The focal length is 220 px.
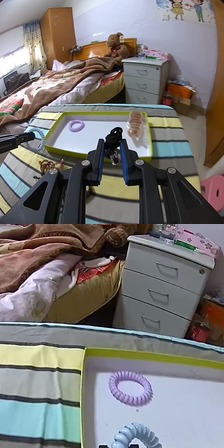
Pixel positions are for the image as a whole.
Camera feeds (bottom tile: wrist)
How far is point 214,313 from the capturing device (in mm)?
1154

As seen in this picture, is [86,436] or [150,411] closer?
[86,436]

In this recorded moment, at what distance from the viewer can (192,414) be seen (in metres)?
0.250

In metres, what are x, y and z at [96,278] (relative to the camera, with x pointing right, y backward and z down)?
(-0.067, -0.953, -0.259)

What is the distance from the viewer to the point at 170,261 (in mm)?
935

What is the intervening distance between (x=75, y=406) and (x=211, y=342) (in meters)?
1.137

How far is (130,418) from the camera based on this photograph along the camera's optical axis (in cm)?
22.9

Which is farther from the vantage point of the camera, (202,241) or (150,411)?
(202,241)

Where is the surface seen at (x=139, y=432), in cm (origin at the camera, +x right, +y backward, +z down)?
(1.6, -11.9, 5.6)

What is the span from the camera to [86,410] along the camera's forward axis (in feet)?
0.751

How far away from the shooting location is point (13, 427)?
0.644 ft

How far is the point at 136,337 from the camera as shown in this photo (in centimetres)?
37.0

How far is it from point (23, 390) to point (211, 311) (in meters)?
1.090

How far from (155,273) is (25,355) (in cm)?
83.4

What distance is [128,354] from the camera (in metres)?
0.282

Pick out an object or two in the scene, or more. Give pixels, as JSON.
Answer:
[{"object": "light blue coil hair tie", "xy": [149, 439]}, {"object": "purple coil hair tie", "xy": [130, 388]}]

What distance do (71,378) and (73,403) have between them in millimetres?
39

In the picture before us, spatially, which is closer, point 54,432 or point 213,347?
point 54,432
